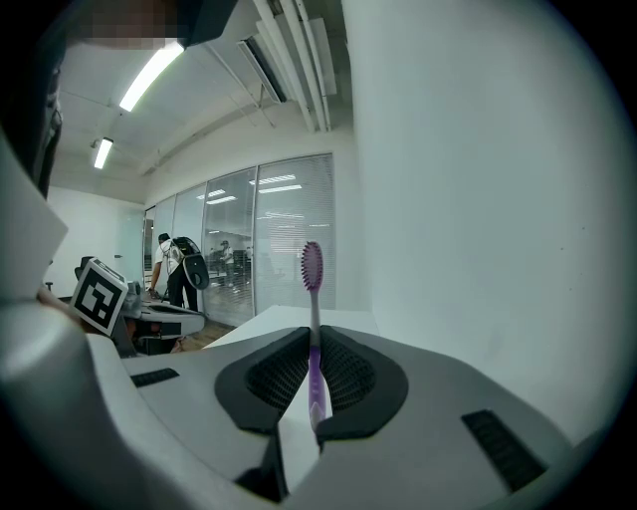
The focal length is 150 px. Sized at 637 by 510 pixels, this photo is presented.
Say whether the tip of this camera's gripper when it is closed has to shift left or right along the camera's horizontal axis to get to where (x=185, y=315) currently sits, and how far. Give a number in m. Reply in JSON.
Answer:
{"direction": "left", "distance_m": 0.186}

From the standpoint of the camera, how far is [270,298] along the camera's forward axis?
1.90 metres

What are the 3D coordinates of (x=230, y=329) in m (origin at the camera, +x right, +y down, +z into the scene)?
(-1.251, 1.138, 1.918)

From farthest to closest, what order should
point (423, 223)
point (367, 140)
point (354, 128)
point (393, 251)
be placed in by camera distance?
1. point (354, 128)
2. point (367, 140)
3. point (393, 251)
4. point (423, 223)

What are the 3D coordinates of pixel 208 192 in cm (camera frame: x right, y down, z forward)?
(-182.2, -102.6, 216.4)

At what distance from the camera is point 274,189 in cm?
187.3

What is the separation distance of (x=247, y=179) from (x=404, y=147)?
2.21m

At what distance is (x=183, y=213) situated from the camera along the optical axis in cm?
232.8

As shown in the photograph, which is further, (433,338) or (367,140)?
(367,140)

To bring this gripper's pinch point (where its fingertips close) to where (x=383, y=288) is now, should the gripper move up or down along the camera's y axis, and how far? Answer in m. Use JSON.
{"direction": "down", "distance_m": 0.101}

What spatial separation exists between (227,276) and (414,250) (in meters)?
2.37

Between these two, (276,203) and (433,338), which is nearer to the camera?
(433,338)

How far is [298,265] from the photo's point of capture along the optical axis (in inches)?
71.00

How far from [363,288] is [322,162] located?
5.079 ft

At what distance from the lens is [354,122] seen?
132.4 centimetres

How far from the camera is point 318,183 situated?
1.74 metres

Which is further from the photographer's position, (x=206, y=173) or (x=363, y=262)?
(x=206, y=173)

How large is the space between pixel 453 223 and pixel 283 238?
1.78m

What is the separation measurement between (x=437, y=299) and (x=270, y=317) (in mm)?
742

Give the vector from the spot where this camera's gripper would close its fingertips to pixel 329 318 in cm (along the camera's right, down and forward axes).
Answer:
(8.5, 28.8, 63.2)

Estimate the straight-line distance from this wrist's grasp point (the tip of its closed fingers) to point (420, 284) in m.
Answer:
0.30

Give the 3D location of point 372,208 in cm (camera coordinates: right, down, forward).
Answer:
(34.7, -26.3, 84.8)

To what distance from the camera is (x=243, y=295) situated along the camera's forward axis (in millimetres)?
2002

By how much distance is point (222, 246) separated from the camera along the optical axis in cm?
208.6

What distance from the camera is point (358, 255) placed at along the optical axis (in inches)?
62.50

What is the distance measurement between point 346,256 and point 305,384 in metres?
1.39

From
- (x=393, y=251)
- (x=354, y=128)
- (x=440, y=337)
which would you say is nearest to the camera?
(x=440, y=337)
